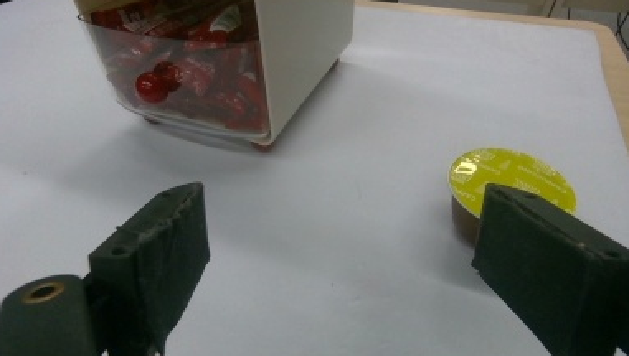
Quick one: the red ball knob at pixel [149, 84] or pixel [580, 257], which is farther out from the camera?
The red ball knob at pixel [149, 84].
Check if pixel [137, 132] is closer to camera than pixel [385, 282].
No.
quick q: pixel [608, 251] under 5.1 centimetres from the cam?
No.
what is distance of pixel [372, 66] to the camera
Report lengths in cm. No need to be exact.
Approximately 32 centimetres.
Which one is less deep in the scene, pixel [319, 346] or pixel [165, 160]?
Pixel [319, 346].
